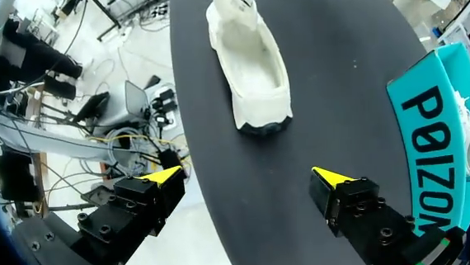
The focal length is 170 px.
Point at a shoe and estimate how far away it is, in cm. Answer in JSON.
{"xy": [251, 66], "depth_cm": 27.5}
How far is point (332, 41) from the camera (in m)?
0.320
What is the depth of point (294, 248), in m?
0.225
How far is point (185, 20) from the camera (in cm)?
36.3
